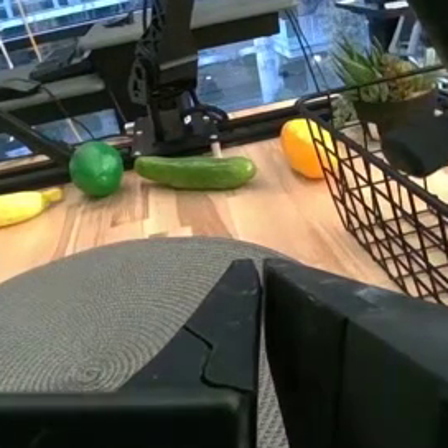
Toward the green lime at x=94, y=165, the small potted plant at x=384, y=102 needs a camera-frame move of 347 mm to the left, 72 mm down and 29 mm forward.
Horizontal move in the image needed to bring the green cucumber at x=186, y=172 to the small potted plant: right.
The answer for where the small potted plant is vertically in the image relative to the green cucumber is up.
